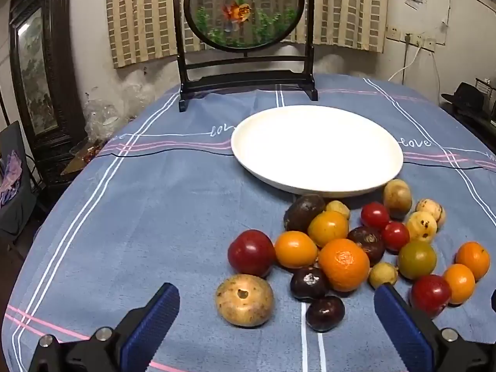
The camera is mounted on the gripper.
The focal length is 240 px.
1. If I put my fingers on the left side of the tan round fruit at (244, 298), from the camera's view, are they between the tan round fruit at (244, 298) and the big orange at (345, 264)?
no
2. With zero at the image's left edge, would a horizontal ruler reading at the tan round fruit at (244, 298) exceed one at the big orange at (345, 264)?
no
